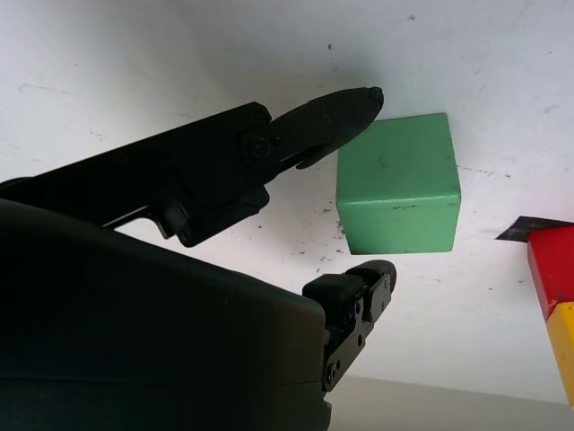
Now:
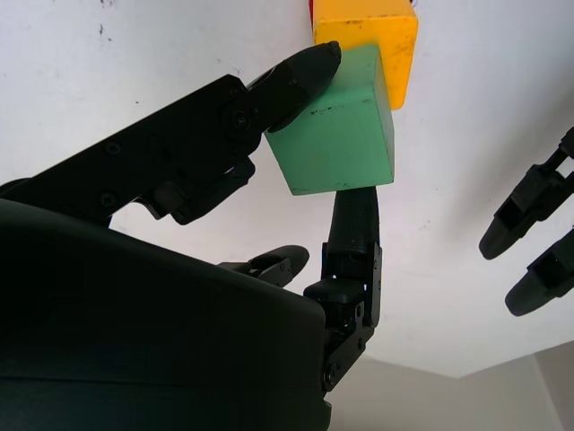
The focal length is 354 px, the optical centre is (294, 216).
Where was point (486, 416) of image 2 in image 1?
out of view
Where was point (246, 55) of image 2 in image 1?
[448, 273]
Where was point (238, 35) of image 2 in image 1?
[442, 265]
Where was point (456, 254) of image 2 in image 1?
out of view
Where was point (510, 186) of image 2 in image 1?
out of view
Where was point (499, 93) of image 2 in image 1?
out of view
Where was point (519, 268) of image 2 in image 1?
out of view
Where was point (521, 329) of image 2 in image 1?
out of view
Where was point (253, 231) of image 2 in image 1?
[437, 348]
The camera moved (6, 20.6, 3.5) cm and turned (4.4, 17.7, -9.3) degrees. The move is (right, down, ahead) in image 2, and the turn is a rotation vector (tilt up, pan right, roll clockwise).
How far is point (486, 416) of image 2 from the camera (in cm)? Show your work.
In image 1: out of view, so can't triangulate
Depth ~ 77.4 cm
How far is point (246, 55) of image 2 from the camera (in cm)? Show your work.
In image 1: (448, 273)
Lens distortion: small
Without the rotation = (448, 273) rotated by (-4.4, -17.7, 9.3) degrees = (320, 310)
Disparity in y = 310 - 55 = 255 px
Pixels from centre = 310 - 216 = 94 px
Depth = (focal length * move down - pixels from centre * move ahead) / disparity = (354 * 20.6 - 94 * 3.5) / 255 = (7292.4 - 329) / 255 = 6963.4 / 255 = 27.3 cm
